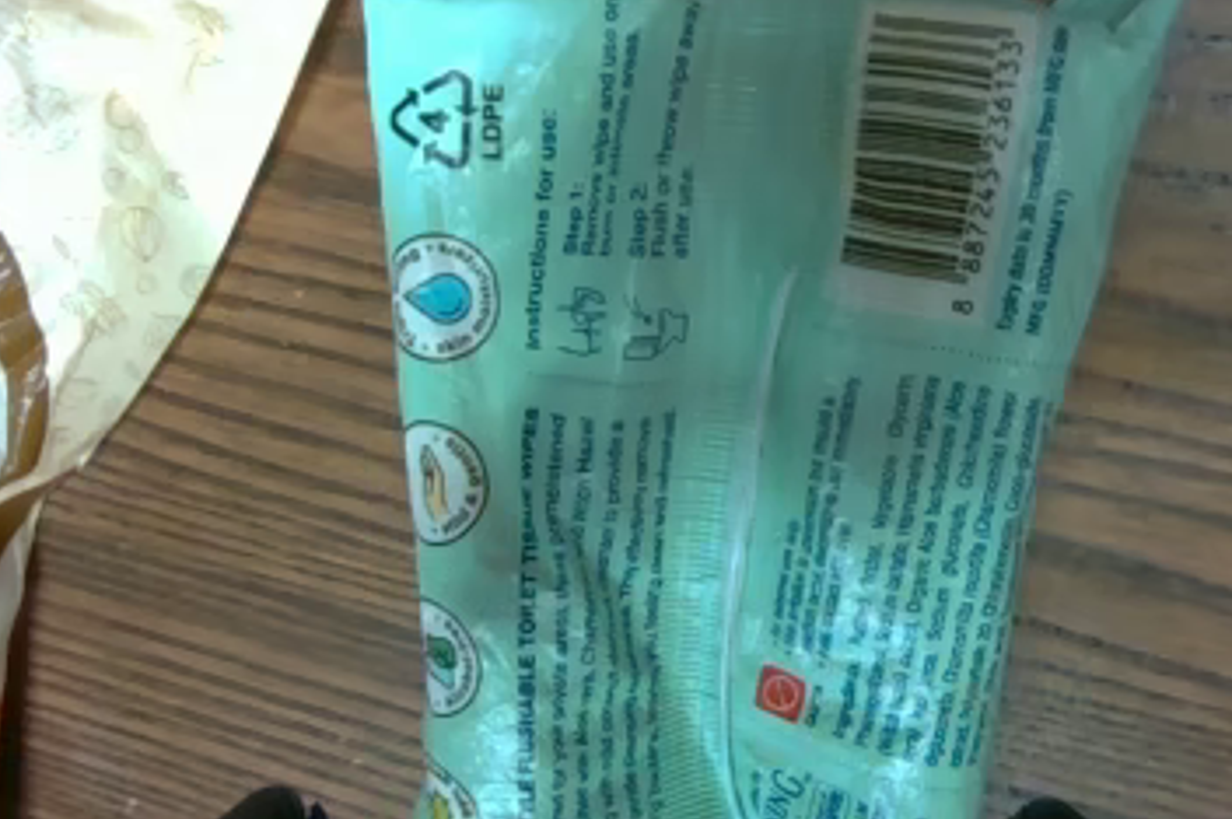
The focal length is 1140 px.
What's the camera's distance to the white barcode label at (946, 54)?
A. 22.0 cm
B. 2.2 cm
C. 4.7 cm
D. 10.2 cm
D. 10.2 cm
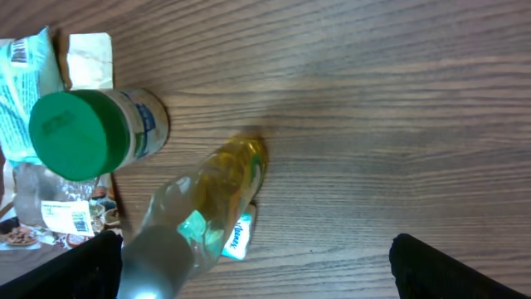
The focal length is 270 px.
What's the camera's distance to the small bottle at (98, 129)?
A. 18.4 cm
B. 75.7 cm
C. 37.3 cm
A. 18.4 cm
